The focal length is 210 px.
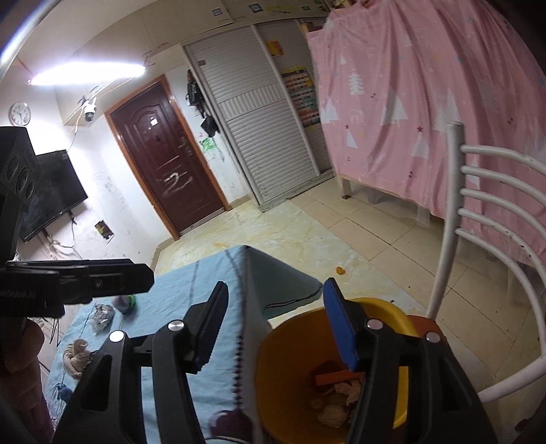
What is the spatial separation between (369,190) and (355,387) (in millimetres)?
1581

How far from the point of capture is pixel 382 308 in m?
0.258

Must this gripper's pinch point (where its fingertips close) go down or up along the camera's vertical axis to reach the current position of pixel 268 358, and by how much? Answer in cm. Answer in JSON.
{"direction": "down", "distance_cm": 14.1}

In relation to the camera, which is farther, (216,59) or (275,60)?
(275,60)

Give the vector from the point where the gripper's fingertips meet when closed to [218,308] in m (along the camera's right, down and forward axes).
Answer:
(-0.030, 0.003, -0.027)

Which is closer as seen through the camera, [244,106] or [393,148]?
[393,148]

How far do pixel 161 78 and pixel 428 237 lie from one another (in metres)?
3.053

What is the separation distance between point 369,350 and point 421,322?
1.535 feet

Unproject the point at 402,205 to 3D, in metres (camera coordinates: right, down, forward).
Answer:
(0.955, -0.210, 1.339)

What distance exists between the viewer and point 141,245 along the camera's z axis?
2167mm

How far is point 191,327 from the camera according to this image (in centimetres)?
8.0

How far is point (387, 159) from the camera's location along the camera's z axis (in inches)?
43.31

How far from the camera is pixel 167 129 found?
6.844ft

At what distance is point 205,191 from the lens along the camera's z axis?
2.550 metres

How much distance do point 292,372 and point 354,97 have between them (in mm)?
1464

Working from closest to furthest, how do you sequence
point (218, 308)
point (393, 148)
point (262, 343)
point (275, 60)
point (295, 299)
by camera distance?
point (218, 308)
point (262, 343)
point (295, 299)
point (393, 148)
point (275, 60)

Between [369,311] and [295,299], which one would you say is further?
[295,299]

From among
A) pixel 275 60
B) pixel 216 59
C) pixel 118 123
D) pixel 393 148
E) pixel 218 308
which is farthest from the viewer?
pixel 118 123

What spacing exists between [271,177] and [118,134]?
2.008 meters

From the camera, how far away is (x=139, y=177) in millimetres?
2148

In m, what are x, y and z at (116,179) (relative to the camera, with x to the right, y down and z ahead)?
(-1.980, -0.681, 2.022)

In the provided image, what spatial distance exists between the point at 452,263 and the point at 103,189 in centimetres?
270.6

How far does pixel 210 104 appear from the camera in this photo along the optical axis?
161.7 centimetres

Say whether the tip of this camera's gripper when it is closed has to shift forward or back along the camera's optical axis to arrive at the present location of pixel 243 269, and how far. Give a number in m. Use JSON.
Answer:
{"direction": "forward", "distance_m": 0.154}

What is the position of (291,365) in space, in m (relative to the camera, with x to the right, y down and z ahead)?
(0.031, 0.237, 0.323)

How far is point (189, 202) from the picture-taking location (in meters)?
2.540

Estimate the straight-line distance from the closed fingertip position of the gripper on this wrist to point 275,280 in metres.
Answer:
0.252
